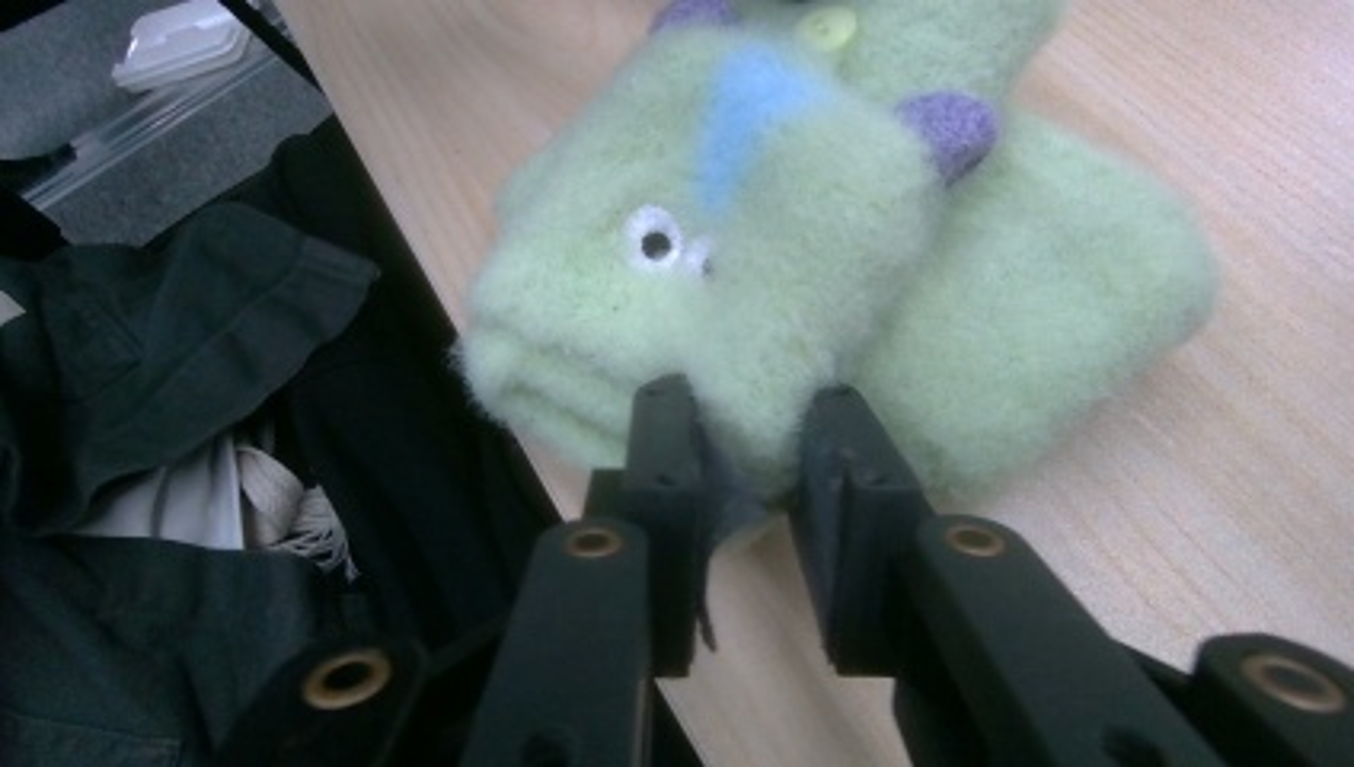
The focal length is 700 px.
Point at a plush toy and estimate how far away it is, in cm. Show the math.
Pixel: (803, 222)
Edge pixels: (496, 247), (1205, 247)
Size in pixels = 1205 - 496 = 709 px
Physical size ~ 11.0 cm
Distance = focal length * physical size / size in pixels = 700 * 11.0 / 709 = 10.9 cm
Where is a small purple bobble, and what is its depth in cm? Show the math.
Pixel: (953, 119)
Edge pixels: (930, 93), (979, 161)
Size in pixels = sqrt((979 - 930)**2 + (161 - 93)**2) = 84 px
Physical size ~ 1.3 cm
Distance = focal length * physical size / size in pixels = 700 * 1.3 / 84 = 10.8 cm
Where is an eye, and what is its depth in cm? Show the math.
Pixel: (649, 228)
Edge pixels: (654, 206), (654, 270)
Size in pixels = 270 - 206 = 64 px
Physical size ~ 1.0 cm
Distance = focal length * physical size / size in pixels = 700 * 1.0 / 64 = 10.9 cm
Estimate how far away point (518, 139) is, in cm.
16.7
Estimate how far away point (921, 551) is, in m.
0.066
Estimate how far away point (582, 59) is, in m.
0.172
